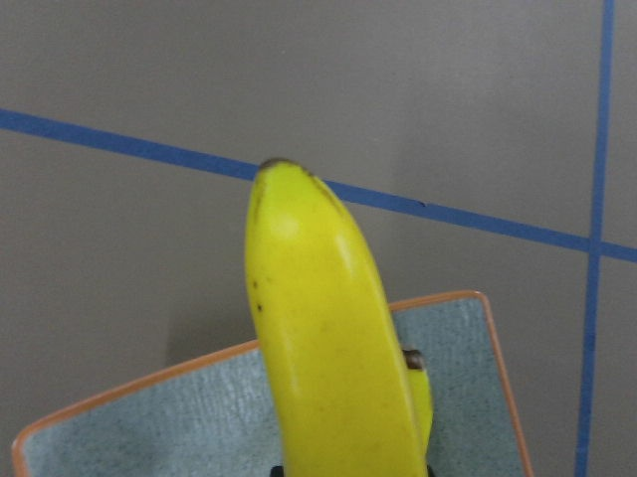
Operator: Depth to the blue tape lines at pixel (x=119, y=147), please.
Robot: 24.2 centimetres
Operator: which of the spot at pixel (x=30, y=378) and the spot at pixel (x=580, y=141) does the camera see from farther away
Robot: the spot at pixel (x=580, y=141)
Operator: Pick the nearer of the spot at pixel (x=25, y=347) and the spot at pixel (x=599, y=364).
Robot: the spot at pixel (x=25, y=347)
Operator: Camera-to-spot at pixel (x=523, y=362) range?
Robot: 29.2 centimetres
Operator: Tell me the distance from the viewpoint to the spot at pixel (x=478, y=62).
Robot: 30.1 centimetres
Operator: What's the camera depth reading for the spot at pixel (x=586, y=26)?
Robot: 32.6 centimetres
